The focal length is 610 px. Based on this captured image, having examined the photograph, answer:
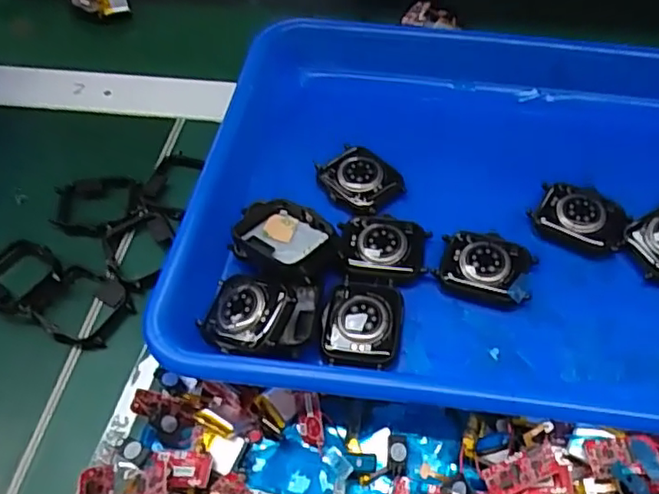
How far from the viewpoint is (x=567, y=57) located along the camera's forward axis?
377mm

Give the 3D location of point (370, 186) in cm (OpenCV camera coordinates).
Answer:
(2.2, -3.2, 32.9)

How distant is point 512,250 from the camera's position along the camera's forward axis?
29.8 cm

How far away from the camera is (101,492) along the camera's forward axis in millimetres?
253

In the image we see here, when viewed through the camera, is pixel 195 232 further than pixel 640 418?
Yes

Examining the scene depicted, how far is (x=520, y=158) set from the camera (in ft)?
1.146

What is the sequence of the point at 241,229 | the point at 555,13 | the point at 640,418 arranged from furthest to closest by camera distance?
the point at 555,13
the point at 241,229
the point at 640,418

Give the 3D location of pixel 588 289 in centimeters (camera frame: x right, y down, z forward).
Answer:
(12.7, 2.1, 29.3)

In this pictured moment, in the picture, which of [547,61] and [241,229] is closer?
[241,229]

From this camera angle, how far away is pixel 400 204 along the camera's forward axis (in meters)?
0.328

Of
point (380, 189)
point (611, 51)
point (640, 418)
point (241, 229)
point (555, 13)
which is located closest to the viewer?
point (640, 418)

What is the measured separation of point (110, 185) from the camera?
366 millimetres

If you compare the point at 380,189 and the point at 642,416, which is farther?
the point at 380,189

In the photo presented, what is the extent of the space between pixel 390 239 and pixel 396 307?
0.120 ft

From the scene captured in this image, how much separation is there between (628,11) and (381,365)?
2008mm

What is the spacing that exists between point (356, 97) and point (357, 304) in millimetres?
153

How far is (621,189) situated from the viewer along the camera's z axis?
1.071 feet

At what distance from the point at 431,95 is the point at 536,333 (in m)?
0.172

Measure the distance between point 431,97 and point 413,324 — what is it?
0.535ft

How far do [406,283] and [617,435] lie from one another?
0.115 m

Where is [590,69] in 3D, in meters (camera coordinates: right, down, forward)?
(0.165, -0.112, 0.376)

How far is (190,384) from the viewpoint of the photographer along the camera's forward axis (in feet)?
0.953

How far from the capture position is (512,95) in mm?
380
